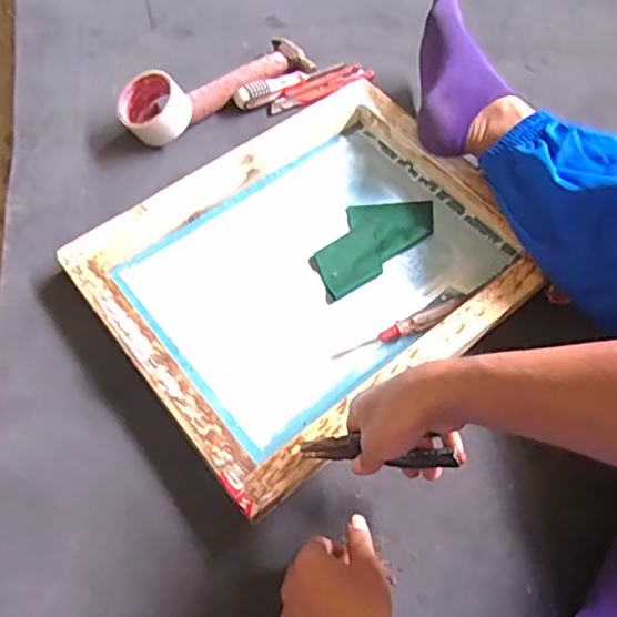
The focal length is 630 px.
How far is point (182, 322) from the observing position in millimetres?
718

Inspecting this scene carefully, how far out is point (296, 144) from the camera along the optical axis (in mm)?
817

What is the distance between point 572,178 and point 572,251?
0.07 metres

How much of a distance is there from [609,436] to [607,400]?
25 millimetres

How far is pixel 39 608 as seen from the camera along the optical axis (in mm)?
579

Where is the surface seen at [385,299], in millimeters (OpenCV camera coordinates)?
(87, -11, 717)

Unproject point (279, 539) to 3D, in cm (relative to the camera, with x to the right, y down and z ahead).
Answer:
(-2.8, 21.8, 59.8)

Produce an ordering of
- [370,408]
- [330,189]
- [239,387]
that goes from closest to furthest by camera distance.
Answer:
1. [370,408]
2. [239,387]
3. [330,189]

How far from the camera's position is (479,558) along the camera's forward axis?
0.60 m

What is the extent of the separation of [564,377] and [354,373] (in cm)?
30.6

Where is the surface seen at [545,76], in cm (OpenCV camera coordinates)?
(34.5, -33.9, 92.4)

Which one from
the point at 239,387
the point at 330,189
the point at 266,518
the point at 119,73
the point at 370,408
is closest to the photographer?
the point at 370,408

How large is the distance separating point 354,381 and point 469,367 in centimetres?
25.0

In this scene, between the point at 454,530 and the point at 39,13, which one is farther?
the point at 39,13

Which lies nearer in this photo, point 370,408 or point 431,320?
point 370,408

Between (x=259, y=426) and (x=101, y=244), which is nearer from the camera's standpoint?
(x=259, y=426)

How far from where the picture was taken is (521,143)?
0.70 meters

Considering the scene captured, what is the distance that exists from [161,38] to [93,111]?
0.556 ft

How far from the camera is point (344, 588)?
19.56 inches

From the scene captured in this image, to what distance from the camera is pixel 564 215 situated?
64.9 centimetres

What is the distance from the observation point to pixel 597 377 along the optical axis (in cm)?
38.8

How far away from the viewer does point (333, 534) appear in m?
0.60

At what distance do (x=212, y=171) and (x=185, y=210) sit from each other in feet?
0.19
